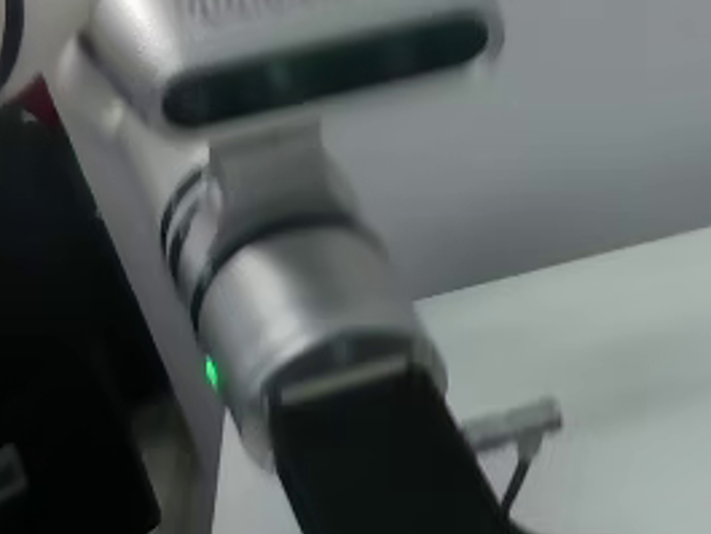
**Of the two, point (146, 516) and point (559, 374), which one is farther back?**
point (146, 516)

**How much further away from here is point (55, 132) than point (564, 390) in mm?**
112 millimetres

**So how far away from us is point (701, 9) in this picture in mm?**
750 millimetres

